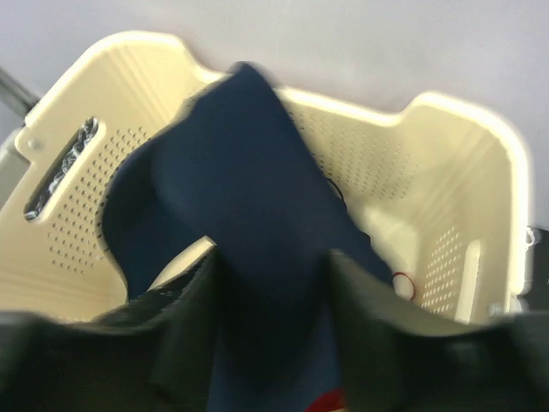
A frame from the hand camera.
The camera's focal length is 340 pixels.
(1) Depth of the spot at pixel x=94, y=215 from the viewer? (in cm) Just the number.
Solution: 35.8
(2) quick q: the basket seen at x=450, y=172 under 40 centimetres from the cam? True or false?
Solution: True.
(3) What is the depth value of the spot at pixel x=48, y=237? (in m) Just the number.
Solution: 0.315
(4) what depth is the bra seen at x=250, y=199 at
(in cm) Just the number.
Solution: 13.8
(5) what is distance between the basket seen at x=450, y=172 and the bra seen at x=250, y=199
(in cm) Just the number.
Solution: 20.8
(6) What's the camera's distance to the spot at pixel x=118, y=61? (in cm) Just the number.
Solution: 31.5
